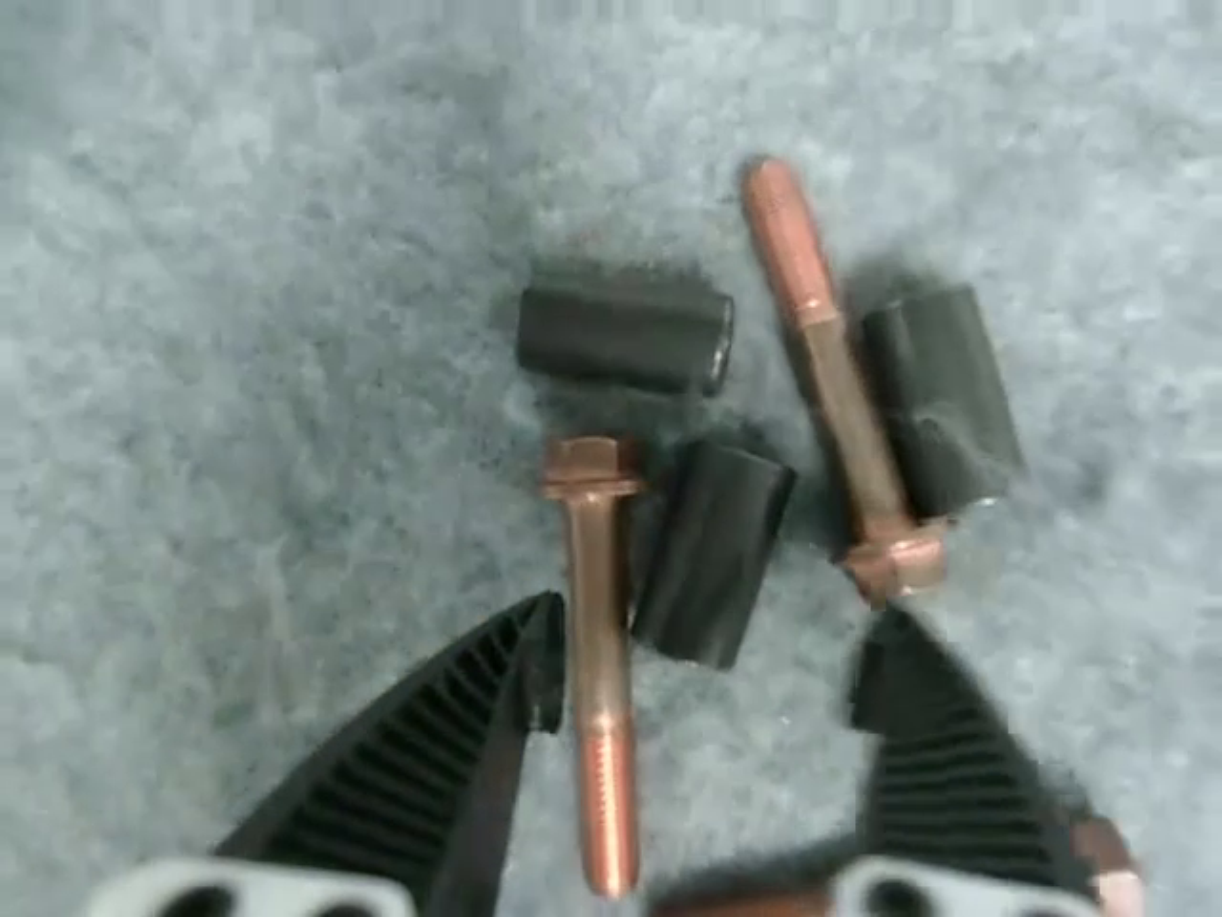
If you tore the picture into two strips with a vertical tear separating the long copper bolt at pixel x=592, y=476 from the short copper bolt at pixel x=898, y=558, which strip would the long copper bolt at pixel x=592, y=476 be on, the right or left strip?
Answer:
Left
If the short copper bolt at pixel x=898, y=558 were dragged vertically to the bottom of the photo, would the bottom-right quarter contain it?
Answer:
Yes
